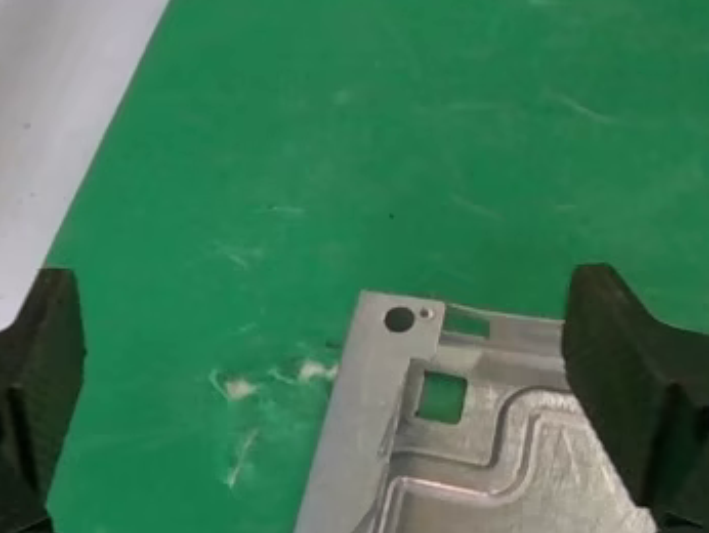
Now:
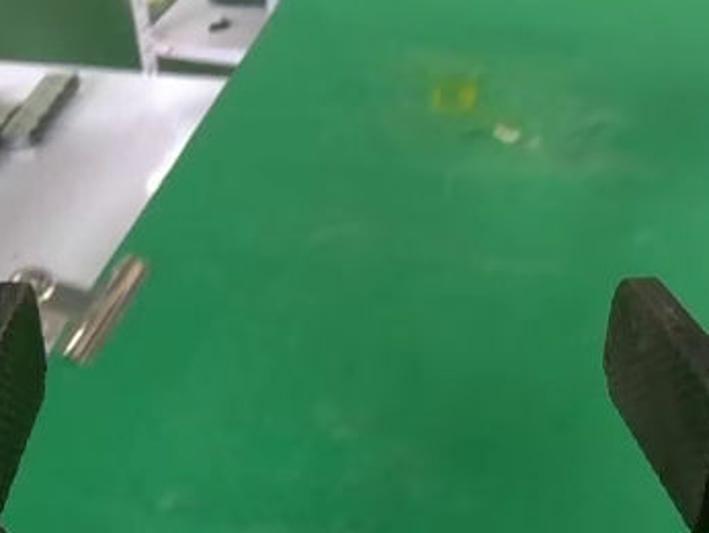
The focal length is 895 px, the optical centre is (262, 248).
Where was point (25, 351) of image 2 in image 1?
on the gripper
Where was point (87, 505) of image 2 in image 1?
[254, 111]
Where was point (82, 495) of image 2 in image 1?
[248, 102]
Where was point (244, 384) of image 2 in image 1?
out of view
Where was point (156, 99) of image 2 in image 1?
out of view
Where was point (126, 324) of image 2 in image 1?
out of view
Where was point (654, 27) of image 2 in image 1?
out of view
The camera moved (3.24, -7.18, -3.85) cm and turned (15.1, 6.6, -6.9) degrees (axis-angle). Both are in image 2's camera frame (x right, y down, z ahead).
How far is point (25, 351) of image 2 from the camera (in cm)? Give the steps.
In image 1: it moves with the camera, so can't triangulate
Estimated depth ~ 14.5 cm
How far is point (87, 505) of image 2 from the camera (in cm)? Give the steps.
In image 1: (254, 111)
Lens distortion: small
With the camera's turn undone = (254, 111) rotated by (-15.1, -6.6, 6.9) degrees = (153, 342)
Shift in y = 342 - 505 = -163 px
Pixels from centre = 342 - 248 = 94 px
Depth = (focal length * move down - pixels from centre * move ahead) / shift = (895 * (-7.18) - 94 * (-3.85)) / (-163) = (-6426.1 - (-361.9)) / (-163) = -6064.2 / (-163) = 37.2 cm
